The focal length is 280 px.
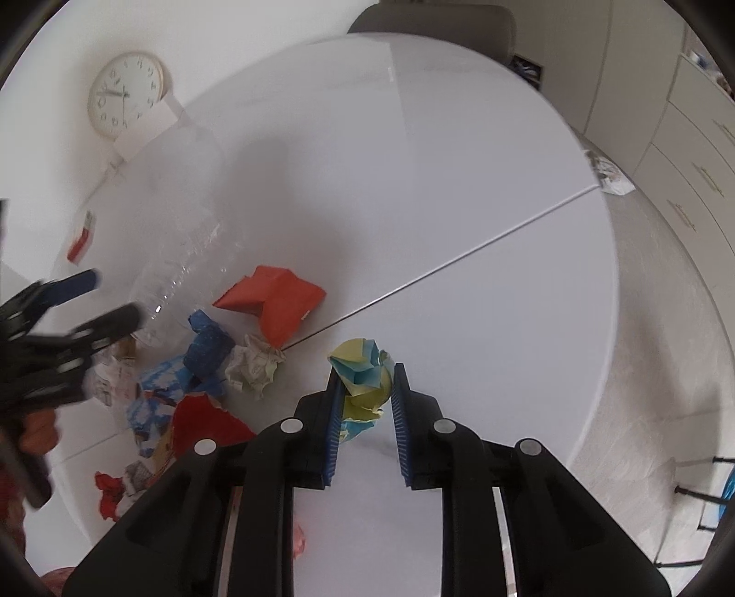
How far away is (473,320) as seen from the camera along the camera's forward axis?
0.577 ft

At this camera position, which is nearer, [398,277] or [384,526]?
[384,526]

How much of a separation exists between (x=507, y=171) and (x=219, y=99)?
0.622 metres

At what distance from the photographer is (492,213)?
7.98 inches

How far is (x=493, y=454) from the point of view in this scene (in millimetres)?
66

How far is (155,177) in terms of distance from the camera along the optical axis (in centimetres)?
37.1

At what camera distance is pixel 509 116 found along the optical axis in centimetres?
24.8

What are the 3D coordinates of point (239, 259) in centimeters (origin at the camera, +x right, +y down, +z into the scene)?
(-11.4, -3.9, 23.5)

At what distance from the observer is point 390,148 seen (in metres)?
0.253

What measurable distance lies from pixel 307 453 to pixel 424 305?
13.4 centimetres

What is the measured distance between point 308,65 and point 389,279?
52.6 centimetres

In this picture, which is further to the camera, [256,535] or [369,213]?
[369,213]

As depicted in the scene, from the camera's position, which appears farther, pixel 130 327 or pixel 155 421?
pixel 155 421

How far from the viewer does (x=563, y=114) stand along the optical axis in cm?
113.7

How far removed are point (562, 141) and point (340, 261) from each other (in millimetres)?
281

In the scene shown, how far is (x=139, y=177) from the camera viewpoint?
0.404 meters

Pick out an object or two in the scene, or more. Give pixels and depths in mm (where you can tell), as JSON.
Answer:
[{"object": "chair", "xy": [432, 23]}, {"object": "clock", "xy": [123, 93]}, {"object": "small red box", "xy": [80, 239]}, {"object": "round white table", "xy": [459, 183], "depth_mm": 220}, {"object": "white paper ball", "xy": [255, 367], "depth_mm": 189}, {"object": "red crumpled scrap", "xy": [107, 492]}]

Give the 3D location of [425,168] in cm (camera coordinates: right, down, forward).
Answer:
(5.3, -12.1, 23.3)
